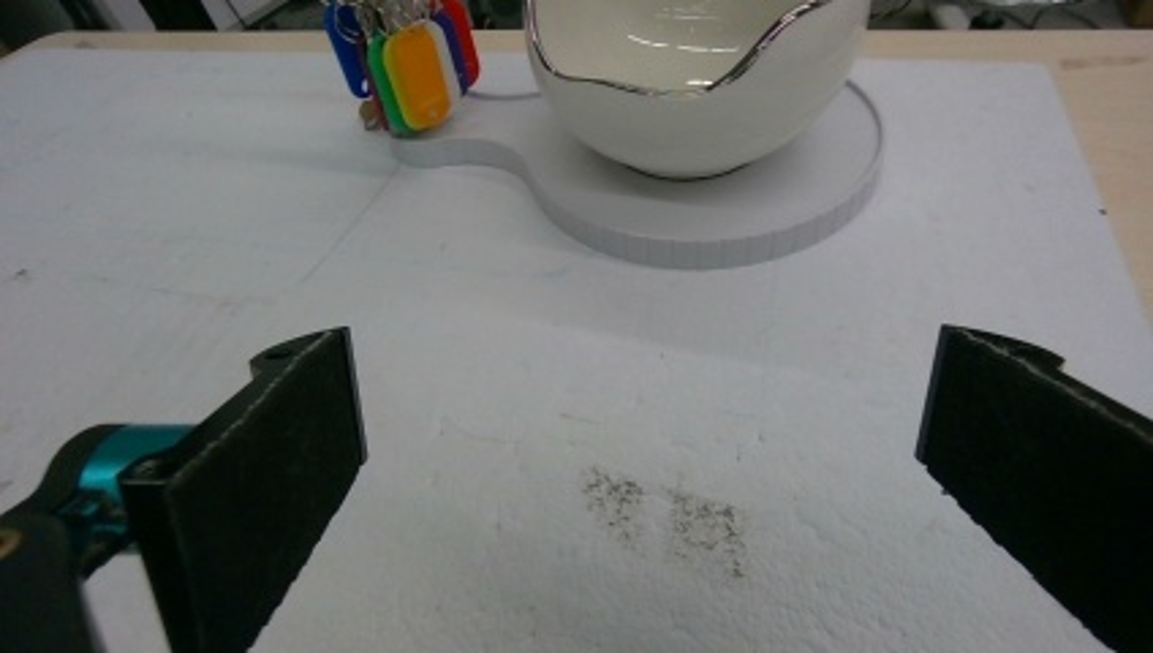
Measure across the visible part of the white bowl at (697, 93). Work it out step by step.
Physical size ≈ 11.2 cm
Opposite edges: (542, 89), (838, 89)
Size in the image = 838 - 542 = 296 px
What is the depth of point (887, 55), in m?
0.339
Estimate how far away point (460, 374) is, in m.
0.223
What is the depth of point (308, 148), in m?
0.350
